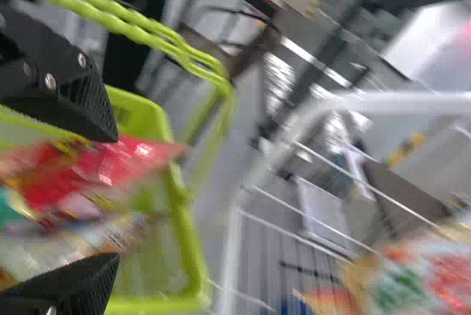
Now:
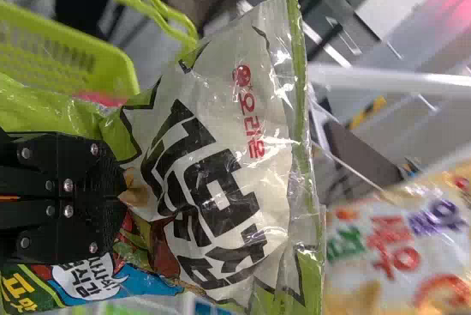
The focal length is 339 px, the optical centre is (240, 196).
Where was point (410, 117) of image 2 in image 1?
[452, 152]
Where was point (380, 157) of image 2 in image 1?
[424, 195]
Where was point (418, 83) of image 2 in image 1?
[468, 104]
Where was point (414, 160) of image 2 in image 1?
[460, 195]
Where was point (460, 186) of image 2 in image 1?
out of view
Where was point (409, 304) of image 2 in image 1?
out of view
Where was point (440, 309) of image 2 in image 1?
out of view
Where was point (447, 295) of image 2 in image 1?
out of view
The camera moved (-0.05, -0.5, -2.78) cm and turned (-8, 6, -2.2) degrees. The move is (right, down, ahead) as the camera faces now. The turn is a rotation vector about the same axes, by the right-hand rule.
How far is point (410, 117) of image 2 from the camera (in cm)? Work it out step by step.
In image 1: (452, 152)
Lens distortion: small
Without the rotation = (452, 152) rotated by (8, -6, 2.2) degrees = (412, 114)
Shift in y = 114 - 117 = -3 px, too small to triangulate
Depth by eye ~ 173.0 cm
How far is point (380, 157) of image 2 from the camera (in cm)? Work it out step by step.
In image 1: (424, 195)
Lens distortion: small
Without the rotation = (424, 195) rotated by (8, -6, 2.2) degrees = (382, 155)
Shift in x = 382 - 380 = 2 px, too small to triangulate
Depth by eye ~ 155.7 cm
